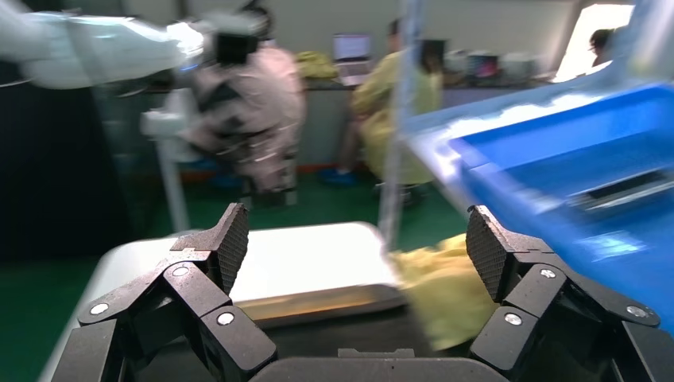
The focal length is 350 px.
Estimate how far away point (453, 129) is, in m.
0.67
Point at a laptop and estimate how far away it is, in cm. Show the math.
Pixel: (352, 45)
Opposite edges: (352, 34), (352, 85)
Size in the image = 85 - 34 = 51 px
Real size ≈ 38.5 cm
Depth = focal length × real size / size in the image = 350 × 38.5 / 51 = 264.2 cm
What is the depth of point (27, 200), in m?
1.62
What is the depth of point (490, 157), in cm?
49.9
